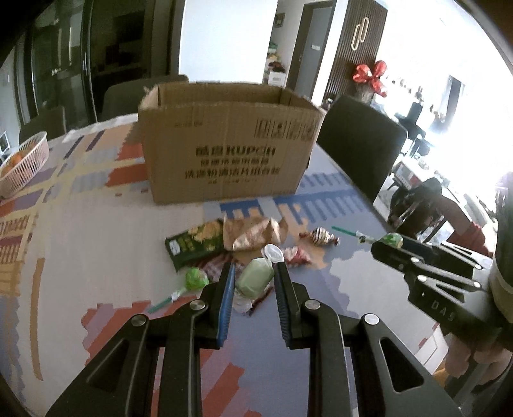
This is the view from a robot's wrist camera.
Query: Splitting the image with a vertical line between the dark green packet near column 202, row 242 and the small candy near column 319, row 235, is the dark green packet near column 202, row 242 in the left or right part?
Result: left
Query: In a horizontally flipped copy of this photo, which side would the small candy near column 319, row 235 be on compared with the dark green packet near column 202, row 242, right or left?
Result: left
Query: Which is less likely to get stuck when fed through a small hole, the pale green sweet near column 255, row 277 or the dark green packet near column 202, row 242?
Result: the pale green sweet
Query: Which would hide a smaller part of the camera image when carried close to the lens, the dark green packet near column 202, row 242 or the pale green sweet near column 255, row 277?
Result: the pale green sweet
Query: A gripper starting at the camera moves straight at a fixed speed. Which of the pale green sweet near column 255, row 277 or the small candy near column 319, row 235 takes less time to reach?
Result: the pale green sweet
Query: Suppose a person claims the pale green sweet near column 255, row 277 is farther from the lens than the small candy near column 319, row 235. Is that person wrong or right?
Result: wrong
